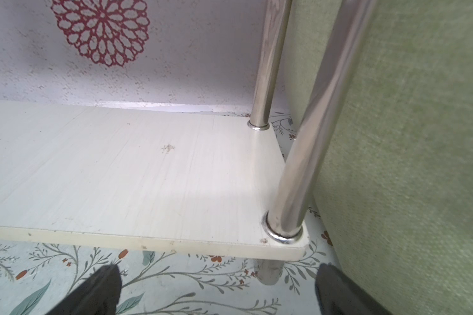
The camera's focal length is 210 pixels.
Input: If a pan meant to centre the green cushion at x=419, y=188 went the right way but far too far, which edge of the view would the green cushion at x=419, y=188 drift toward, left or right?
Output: left
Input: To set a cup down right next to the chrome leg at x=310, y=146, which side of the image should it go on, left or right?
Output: right
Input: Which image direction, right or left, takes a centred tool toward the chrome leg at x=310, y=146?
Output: right
